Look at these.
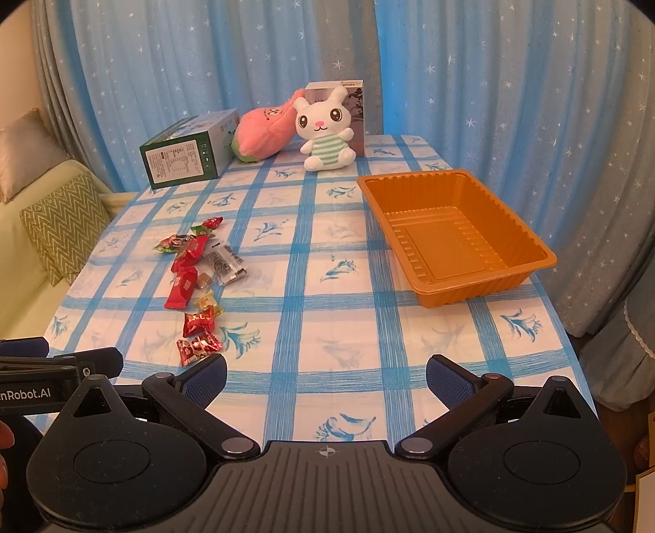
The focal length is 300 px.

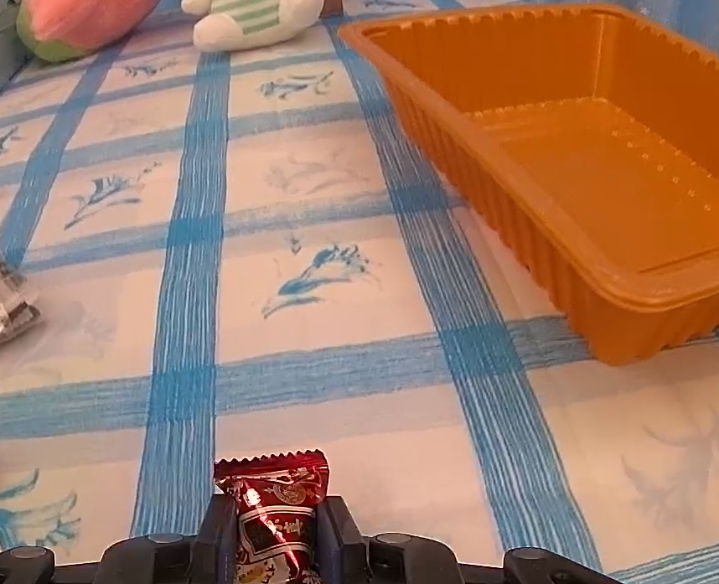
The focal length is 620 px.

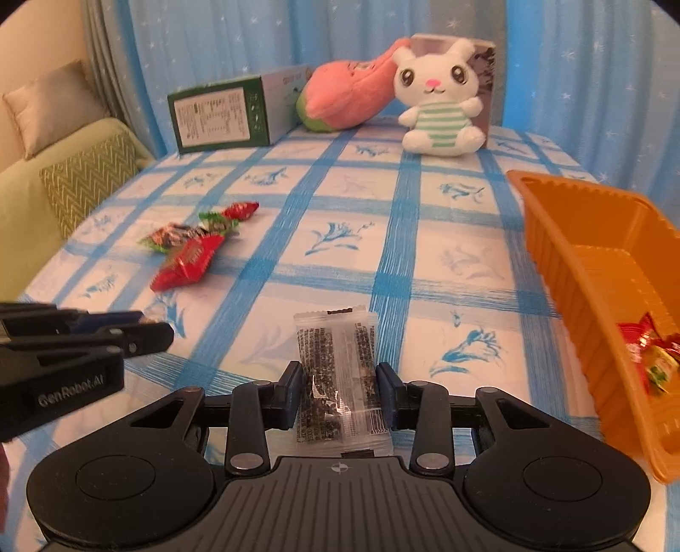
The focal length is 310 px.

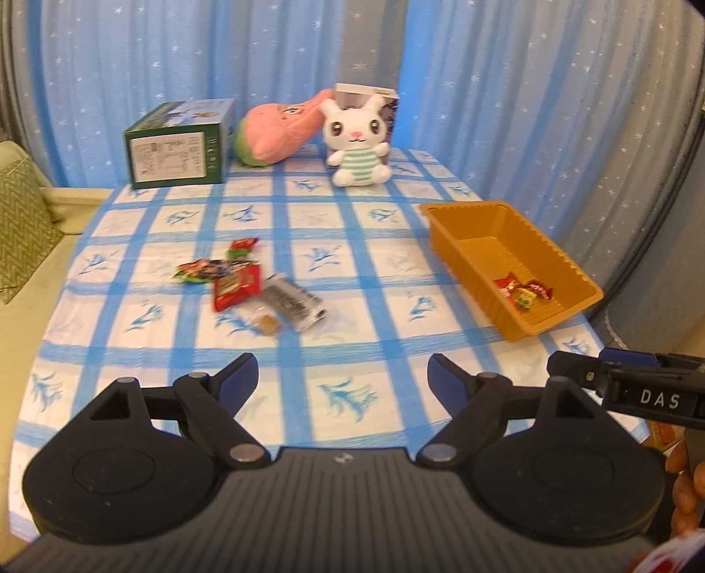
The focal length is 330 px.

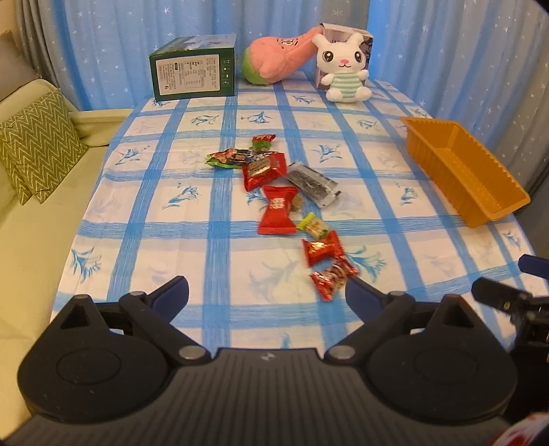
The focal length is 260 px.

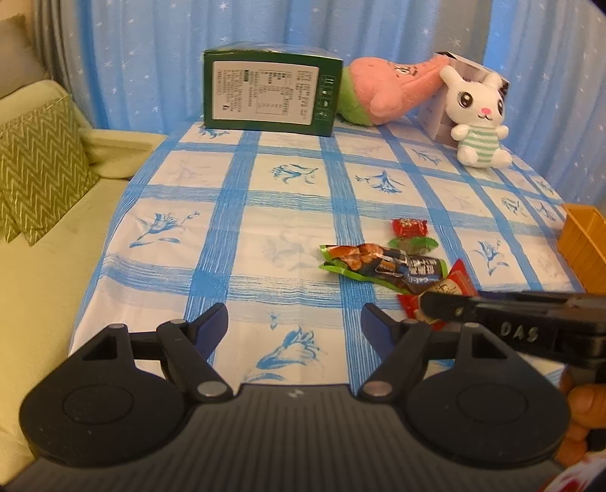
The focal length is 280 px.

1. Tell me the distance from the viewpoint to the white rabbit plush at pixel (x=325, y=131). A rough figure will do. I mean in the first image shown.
60 cm
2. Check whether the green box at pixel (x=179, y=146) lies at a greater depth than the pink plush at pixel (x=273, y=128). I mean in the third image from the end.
no
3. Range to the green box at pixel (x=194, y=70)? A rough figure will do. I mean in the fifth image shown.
51 cm
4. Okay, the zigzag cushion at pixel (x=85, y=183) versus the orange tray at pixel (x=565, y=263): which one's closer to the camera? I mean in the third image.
the orange tray
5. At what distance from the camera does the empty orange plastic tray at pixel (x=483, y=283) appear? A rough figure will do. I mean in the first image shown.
31 cm
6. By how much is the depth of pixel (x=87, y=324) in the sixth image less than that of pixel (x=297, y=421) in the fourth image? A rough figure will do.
13 cm
